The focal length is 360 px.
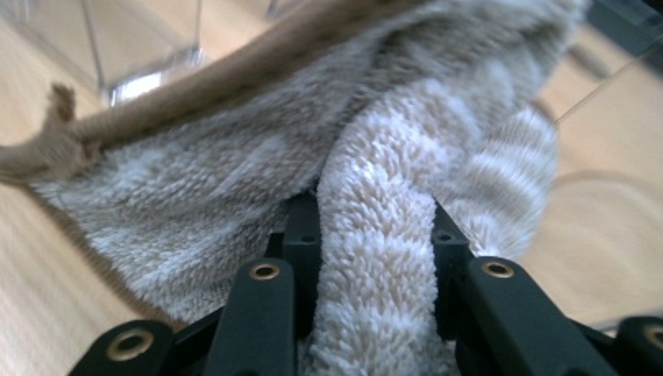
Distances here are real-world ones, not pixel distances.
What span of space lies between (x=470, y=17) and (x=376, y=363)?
0.07m

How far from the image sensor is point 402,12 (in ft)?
0.24

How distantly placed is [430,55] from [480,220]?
5.2cm

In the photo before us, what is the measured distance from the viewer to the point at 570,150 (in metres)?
0.24

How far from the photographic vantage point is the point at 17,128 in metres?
0.12

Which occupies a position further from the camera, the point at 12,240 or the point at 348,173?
the point at 12,240

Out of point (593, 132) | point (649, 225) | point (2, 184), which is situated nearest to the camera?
point (2, 184)

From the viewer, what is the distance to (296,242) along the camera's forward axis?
0.07m

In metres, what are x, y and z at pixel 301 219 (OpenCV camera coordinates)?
(-0.007, 0.007, 0.081)

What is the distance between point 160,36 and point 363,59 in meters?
0.13

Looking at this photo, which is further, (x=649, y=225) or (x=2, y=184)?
(x=649, y=225)

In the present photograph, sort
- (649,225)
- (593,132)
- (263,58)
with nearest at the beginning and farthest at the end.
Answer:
1. (263,58)
2. (649,225)
3. (593,132)

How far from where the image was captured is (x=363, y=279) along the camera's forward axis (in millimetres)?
69

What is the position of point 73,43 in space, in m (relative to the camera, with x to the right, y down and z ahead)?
(-0.107, -0.060, 0.147)

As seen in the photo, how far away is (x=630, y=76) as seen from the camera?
0.35m

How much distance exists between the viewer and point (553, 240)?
7.23 inches

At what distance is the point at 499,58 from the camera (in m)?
0.08

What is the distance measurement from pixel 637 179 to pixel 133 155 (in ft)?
1.00

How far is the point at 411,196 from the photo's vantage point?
76 mm

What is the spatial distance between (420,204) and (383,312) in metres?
0.02

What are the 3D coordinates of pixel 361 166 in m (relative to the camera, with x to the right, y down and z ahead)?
(0.006, -0.005, 0.076)

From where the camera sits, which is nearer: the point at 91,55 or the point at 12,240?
the point at 12,240

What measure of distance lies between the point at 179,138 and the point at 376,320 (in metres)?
0.06
